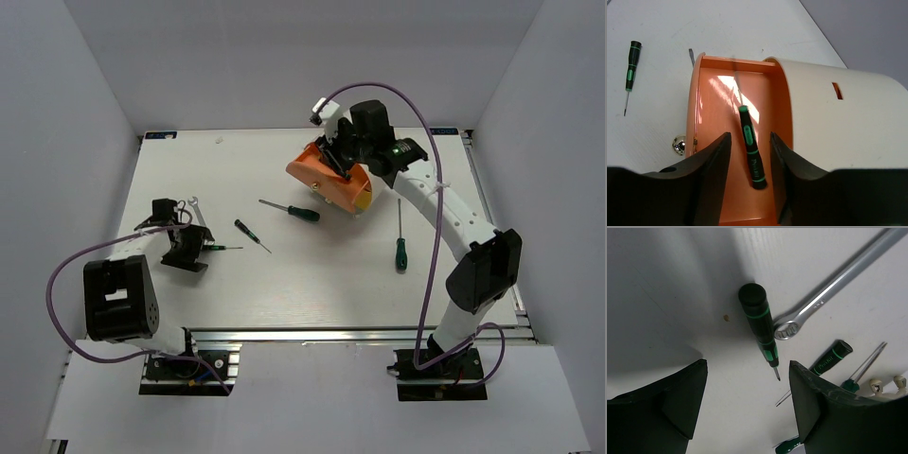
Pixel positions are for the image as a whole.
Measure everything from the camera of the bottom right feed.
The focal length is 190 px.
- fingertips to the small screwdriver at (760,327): 0.038 meters
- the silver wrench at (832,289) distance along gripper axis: 0.040 meters
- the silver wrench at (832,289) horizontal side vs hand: right
